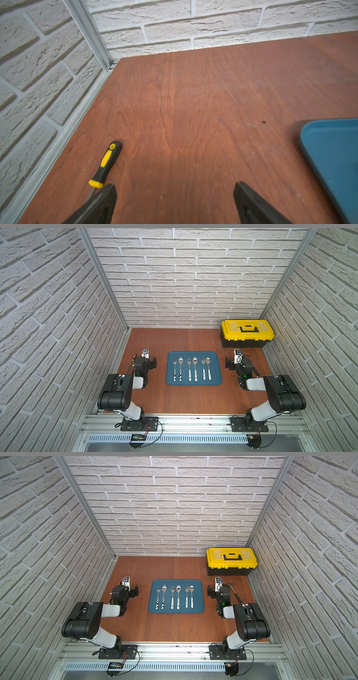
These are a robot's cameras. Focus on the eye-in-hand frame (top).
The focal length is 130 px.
- How far in front of the end effector tip, along its axis, is the screwdriver at (105, 164)?
- ~0.061 meters
- Relative to where the hand is now, is the screwdriver at (105, 164) left or right?
- left
